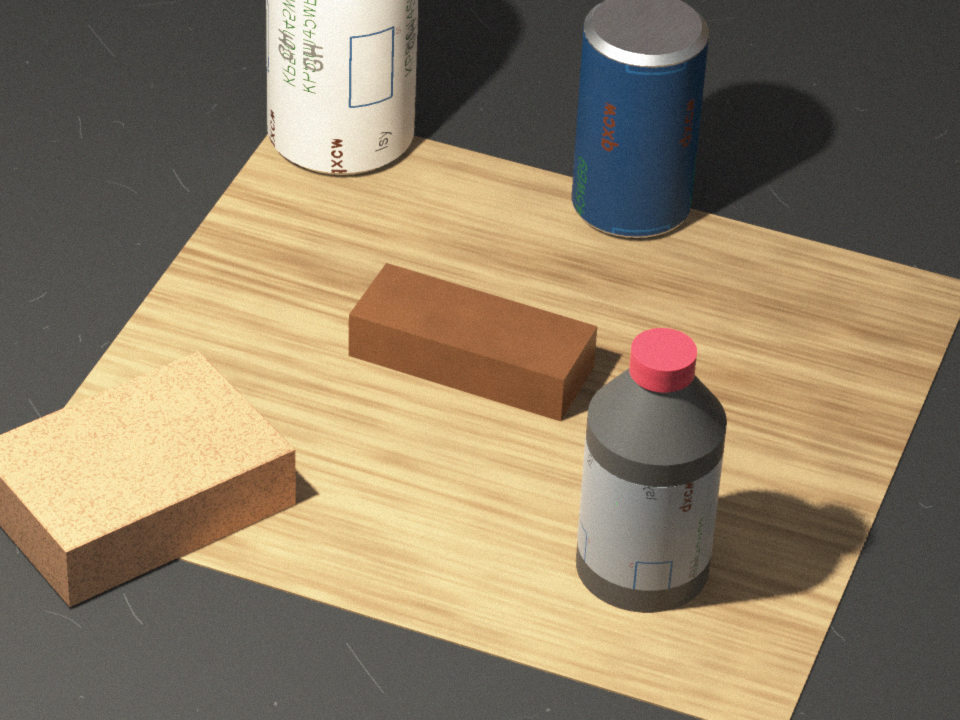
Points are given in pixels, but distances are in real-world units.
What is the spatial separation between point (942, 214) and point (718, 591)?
33.2cm

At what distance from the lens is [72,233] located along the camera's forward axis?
1681 mm

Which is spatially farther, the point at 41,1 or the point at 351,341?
the point at 41,1

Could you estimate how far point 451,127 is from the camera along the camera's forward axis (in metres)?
1.766

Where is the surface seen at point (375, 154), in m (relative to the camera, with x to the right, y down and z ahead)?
(-0.058, -0.113, 1.717)

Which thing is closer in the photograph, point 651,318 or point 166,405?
point 166,405

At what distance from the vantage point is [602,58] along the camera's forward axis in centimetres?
162.3

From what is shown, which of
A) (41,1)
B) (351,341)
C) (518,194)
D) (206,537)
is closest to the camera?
(206,537)

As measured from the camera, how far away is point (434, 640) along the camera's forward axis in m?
1.462

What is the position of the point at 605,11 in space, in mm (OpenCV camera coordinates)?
(66, -184, 1643)

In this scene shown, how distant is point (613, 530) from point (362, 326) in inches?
8.34

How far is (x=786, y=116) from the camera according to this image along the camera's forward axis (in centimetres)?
178.7

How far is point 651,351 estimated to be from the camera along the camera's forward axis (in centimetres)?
141.2

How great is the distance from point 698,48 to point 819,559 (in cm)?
28.8

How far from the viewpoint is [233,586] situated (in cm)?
148.4

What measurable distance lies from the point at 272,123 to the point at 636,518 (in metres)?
0.399

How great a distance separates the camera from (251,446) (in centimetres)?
150.1

